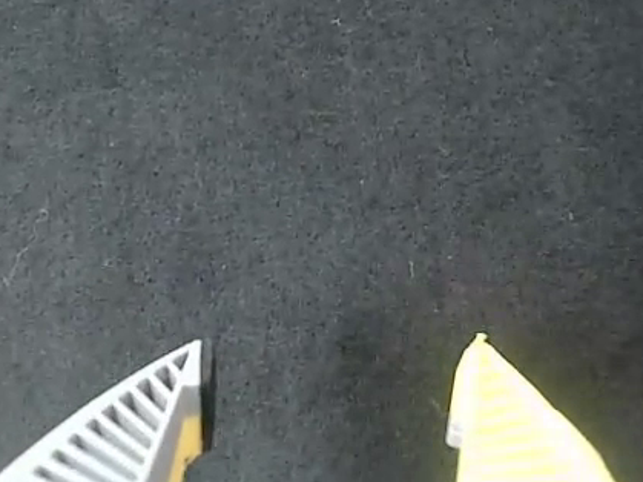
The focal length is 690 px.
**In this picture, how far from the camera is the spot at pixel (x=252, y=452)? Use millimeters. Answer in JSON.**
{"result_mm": 174}

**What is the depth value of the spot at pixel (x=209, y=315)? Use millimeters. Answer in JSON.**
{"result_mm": 189}

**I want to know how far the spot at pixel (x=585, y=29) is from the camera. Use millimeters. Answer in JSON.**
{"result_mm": 197}

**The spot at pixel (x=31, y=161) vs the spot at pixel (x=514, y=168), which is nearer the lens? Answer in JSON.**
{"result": "spot at pixel (x=514, y=168)"}

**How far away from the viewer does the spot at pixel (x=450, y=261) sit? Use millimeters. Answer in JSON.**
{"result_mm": 182}

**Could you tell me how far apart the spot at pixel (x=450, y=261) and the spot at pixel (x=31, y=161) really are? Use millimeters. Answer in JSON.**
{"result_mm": 137}

